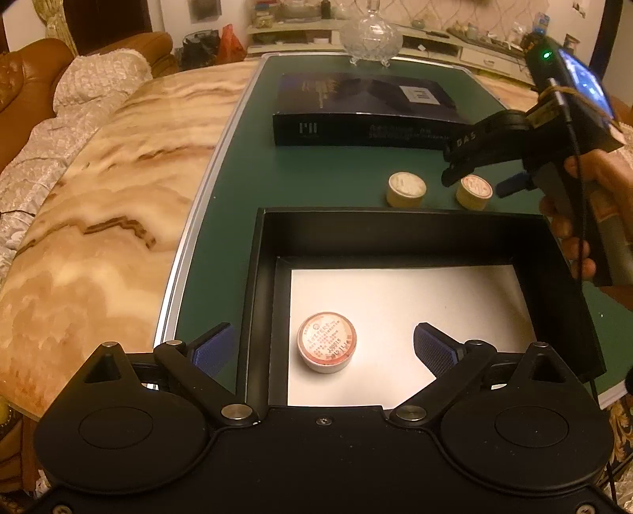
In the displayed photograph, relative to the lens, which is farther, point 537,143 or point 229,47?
point 229,47

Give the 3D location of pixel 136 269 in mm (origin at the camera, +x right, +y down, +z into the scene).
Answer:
(-195, 14, 265)

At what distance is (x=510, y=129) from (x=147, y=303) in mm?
331

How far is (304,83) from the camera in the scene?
39.2cm

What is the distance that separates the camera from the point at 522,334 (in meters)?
0.216

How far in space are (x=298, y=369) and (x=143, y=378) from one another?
0.135 meters

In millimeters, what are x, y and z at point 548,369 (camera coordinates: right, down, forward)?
(75, 38, 72)

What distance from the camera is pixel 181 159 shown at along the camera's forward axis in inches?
14.83

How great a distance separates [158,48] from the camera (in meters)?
1.009

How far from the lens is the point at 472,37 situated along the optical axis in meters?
1.450

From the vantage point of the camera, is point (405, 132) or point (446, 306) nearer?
point (446, 306)

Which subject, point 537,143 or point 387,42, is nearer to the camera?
point 537,143

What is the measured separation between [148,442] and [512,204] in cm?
40.3

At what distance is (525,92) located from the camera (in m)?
0.673

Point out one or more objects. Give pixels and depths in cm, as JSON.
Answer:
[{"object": "open black box", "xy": [395, 223], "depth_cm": 23.1}, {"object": "green mat", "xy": [316, 174], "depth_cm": 33.4}]

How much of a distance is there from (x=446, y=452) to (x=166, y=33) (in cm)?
177.6

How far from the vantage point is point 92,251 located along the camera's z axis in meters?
0.278

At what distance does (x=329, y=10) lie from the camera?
1517 mm
